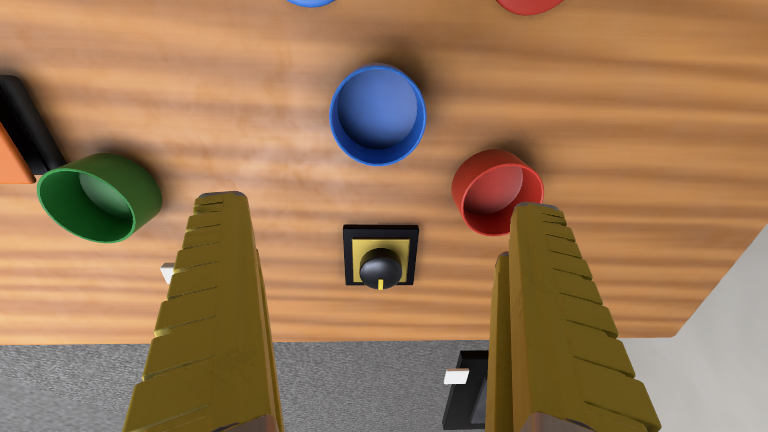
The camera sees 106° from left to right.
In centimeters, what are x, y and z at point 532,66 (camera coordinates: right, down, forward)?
(15.1, -15.2, 29.5)

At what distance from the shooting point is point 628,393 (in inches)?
2.37

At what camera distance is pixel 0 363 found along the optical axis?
1651 mm

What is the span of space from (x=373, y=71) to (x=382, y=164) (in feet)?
0.31

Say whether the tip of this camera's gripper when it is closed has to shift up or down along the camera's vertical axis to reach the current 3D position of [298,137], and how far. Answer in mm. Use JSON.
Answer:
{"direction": "up", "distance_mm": 96}

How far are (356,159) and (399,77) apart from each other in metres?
0.10

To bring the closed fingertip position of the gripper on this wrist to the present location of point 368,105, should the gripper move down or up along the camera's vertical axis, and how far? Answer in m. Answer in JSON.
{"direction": "up", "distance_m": 0.125}

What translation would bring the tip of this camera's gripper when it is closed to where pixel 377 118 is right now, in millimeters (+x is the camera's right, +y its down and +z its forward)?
(-6, -114, 166)

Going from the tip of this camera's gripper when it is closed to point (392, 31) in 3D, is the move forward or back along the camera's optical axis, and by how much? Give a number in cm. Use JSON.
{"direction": "forward", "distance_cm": 12.9}

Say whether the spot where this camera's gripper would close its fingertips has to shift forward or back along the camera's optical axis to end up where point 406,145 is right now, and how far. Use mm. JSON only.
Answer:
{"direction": "forward", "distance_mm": 156}

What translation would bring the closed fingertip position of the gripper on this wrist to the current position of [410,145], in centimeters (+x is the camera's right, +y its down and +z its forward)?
(2.7, -8.0, 14.5)

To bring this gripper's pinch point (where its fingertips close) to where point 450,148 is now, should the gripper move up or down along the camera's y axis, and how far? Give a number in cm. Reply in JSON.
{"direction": "up", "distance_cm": 8.7}

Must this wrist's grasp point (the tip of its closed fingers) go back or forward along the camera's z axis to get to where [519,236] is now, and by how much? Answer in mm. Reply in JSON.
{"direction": "back", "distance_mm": 34}

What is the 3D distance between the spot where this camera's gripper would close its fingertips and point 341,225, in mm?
244

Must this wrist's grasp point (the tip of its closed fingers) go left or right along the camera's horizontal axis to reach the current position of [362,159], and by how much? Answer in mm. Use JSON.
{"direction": "left", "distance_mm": 21}

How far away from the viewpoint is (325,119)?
314 mm

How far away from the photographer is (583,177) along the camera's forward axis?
1.181 feet

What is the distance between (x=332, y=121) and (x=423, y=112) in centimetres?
8.4

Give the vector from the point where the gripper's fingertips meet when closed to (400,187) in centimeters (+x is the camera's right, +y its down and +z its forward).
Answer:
(2.1, -4.4, 21.2)

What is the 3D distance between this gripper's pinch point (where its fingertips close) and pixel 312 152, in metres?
0.22
